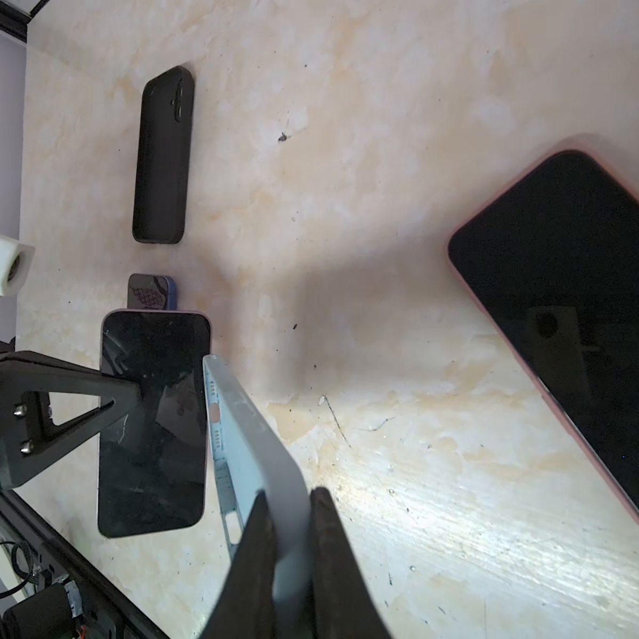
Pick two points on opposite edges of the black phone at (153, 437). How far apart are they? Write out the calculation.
Actual size ≈ 14.3 cm
Opposite edges: (151, 532), (156, 311)
Size in pixels = sqrt((156 - 151)^2 + (532 - 311)^2) = 221 px
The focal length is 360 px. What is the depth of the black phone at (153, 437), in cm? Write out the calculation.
Depth = focal length * actual size / size in pixels = 360 * 14.3 / 221 = 23.3 cm
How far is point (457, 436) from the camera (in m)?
0.192
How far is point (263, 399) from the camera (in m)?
0.271
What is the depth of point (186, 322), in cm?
24.8
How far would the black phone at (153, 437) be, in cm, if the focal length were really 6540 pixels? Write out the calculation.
Depth = focal length * actual size / size in pixels = 6540 * 14.3 / 221 = 423.2 cm
